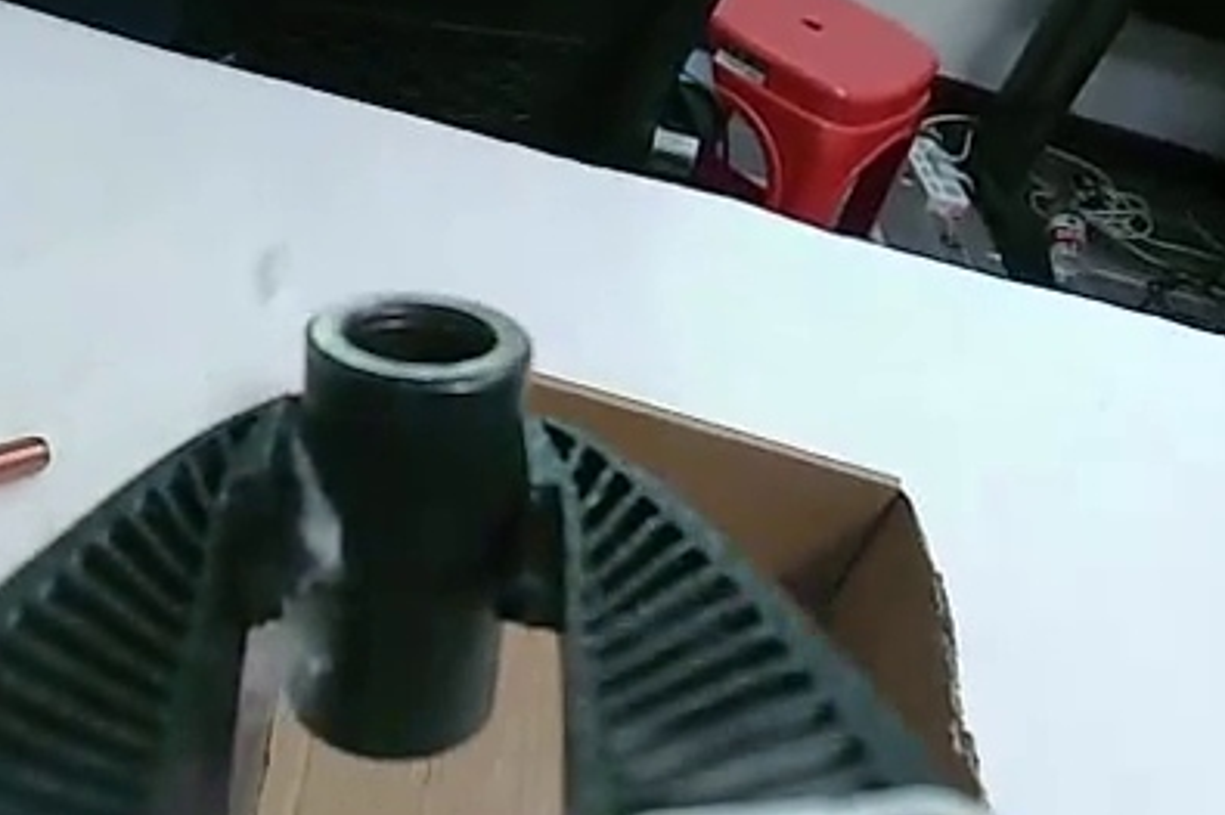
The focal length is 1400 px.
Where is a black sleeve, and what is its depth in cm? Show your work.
Position in the image: (407, 540)
Opposite edges: (298, 520), (533, 535)
Size in the image = √((533 − 298)² + (535 − 520)²) = 235 px
Actual size ≈ 2.0 cm
Distance = focal length × actual size ÷ size in the image = 1400 × 2.0 ÷ 235 = 11.9 cm
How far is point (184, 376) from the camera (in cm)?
39.5
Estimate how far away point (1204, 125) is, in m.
1.85
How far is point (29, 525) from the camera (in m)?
0.34
